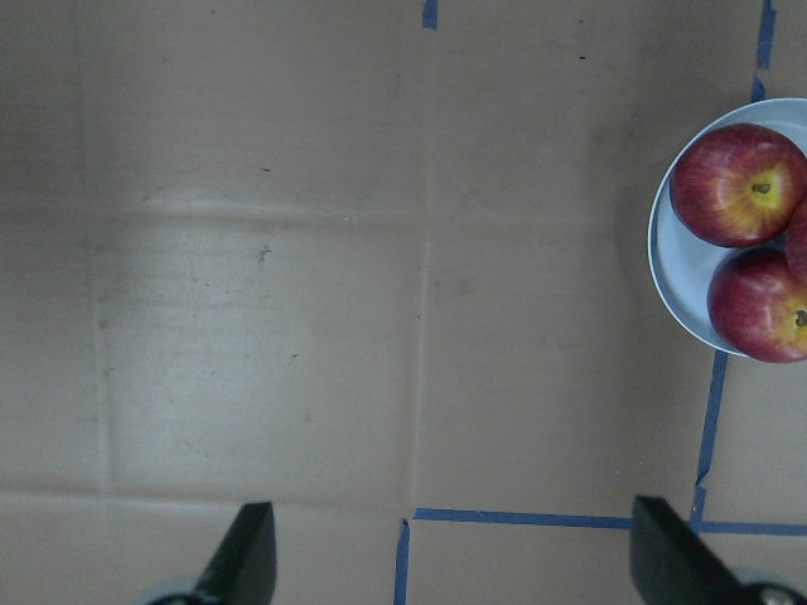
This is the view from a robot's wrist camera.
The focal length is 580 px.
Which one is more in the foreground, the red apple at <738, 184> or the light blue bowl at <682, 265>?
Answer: The red apple.
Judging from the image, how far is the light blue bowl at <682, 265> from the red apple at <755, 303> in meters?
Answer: Approx. 0.061 m.
